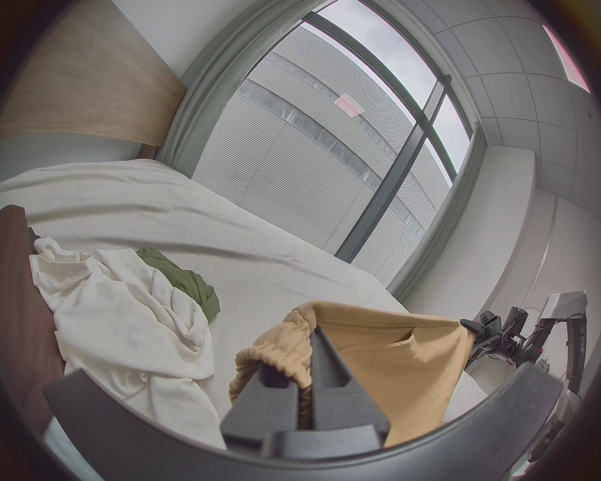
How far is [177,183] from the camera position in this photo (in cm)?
60.7

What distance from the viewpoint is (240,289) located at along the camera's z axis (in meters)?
0.322

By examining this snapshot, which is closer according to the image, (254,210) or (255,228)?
(255,228)

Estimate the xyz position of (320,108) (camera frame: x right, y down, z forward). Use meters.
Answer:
(0.142, -0.969, 0.976)

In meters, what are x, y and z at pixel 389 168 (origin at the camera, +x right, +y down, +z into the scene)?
(0.819, -0.663, 1.304)

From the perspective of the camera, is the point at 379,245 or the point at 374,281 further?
the point at 379,245

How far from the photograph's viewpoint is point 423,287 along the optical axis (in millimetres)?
1595

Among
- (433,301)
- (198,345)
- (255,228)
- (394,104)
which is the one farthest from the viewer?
(433,301)

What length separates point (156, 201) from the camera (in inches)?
14.90

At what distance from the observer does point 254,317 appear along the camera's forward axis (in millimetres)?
277

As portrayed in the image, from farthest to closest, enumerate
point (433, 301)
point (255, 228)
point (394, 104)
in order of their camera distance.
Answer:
point (433, 301) > point (394, 104) > point (255, 228)

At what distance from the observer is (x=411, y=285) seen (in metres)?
1.583

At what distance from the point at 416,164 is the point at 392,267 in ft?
3.444

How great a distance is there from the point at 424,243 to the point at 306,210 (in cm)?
131.4

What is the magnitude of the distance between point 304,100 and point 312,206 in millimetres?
790

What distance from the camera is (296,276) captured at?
0.528 meters

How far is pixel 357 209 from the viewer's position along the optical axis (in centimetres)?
135.8

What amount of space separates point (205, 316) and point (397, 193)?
5.128 feet

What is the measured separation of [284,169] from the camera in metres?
1.075

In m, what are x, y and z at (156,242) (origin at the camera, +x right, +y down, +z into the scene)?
(-0.293, 0.002, 0.260)

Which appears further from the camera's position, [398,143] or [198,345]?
[398,143]

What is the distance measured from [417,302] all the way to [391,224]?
3.381 ft

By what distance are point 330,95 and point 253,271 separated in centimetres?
133.3
